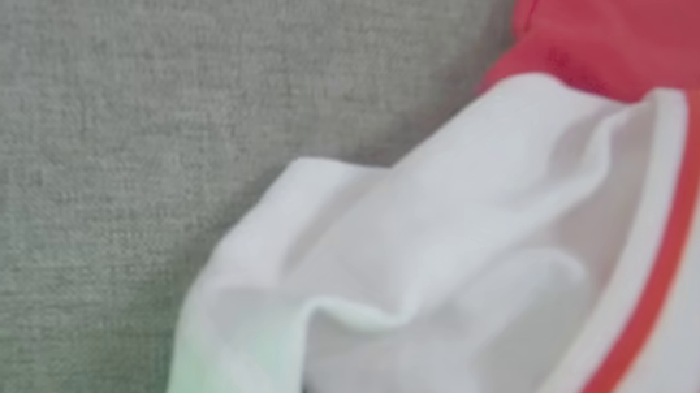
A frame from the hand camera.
Measured from the camera, the point at (132, 296) is 102 mm away.
The camera sees the point at (12, 255) at a depth of 96 mm.
The camera sees the point at (156, 249) at a depth of 107 mm.
As the crow flies, the point at (666, 37) to the point at (132, 296) is 144 mm.
Between the point at (27, 384) and the point at (666, 37), the one that comes first in depth is the point at (27, 384).
The camera is separated from the point at (159, 361) by 99 mm.
The image puts the point at (37, 385) at a depth of 90 mm.
